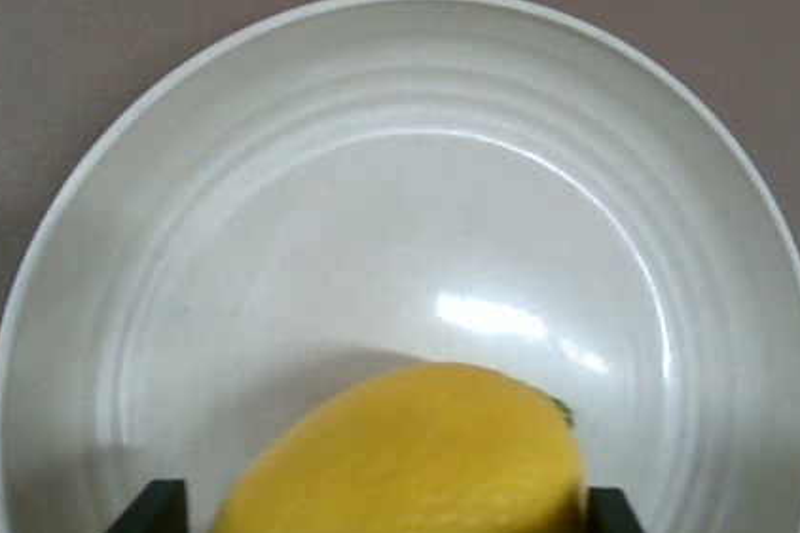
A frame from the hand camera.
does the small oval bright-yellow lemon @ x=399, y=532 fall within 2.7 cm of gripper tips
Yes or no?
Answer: no
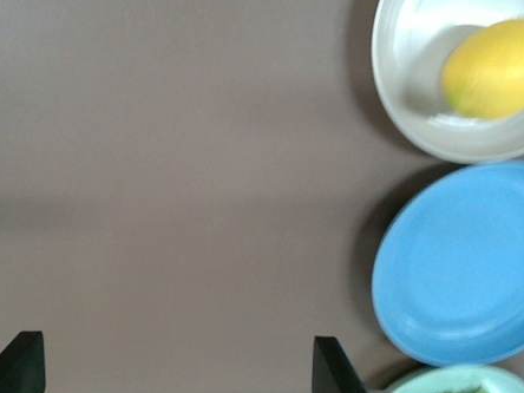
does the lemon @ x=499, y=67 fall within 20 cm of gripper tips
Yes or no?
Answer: no
